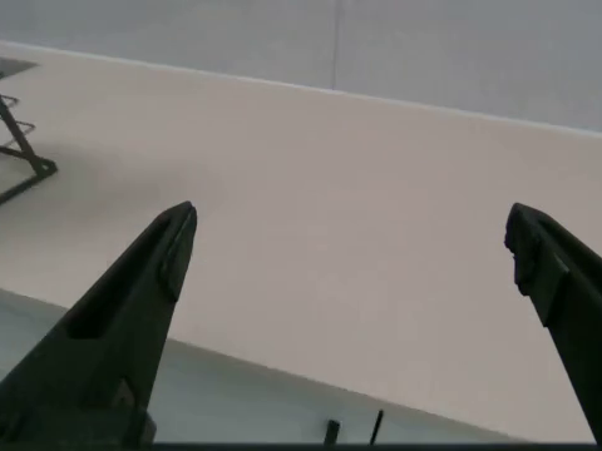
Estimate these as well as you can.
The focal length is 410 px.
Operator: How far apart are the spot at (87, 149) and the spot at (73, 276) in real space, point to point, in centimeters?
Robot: 24.9
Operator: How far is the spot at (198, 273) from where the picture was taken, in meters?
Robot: 0.426
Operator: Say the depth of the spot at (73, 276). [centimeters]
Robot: 43.1
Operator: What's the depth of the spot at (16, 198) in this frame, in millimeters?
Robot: 525
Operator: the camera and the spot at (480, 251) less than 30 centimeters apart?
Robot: Nope.
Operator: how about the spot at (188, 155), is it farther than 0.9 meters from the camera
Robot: Nope.
